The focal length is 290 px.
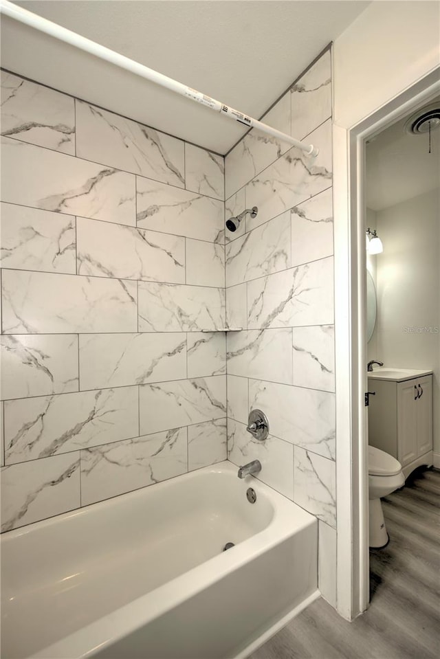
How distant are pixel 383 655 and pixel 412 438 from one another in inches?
70.3

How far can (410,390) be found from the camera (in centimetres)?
248

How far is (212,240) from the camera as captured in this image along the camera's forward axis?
202cm

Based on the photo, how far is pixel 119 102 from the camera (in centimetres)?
159

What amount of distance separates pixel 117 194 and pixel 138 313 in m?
0.70

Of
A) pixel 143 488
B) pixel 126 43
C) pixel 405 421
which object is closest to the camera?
pixel 126 43

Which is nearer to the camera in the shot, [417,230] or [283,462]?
[283,462]

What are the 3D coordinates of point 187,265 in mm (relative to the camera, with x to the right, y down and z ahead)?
(-217, -424, 1899)

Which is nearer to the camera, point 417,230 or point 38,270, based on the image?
point 38,270

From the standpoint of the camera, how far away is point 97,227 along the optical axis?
5.25 ft

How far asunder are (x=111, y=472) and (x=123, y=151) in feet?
6.13

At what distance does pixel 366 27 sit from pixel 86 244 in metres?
1.57

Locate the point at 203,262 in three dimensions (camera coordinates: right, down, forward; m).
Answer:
(-0.11, -0.46, 1.97)

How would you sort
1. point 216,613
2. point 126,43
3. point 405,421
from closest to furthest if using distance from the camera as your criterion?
point 216,613
point 126,43
point 405,421

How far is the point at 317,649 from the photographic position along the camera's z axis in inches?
45.4

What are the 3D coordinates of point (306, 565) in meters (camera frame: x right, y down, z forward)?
(0.41, 1.11, 1.35)

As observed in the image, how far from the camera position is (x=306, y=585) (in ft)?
4.46

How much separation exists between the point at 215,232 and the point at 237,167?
1.48 feet

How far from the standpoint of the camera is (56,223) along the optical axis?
1.49 m

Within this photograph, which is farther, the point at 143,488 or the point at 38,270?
the point at 143,488

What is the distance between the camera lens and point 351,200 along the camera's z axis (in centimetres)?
123

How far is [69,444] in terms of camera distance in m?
1.52

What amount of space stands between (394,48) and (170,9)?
882 mm
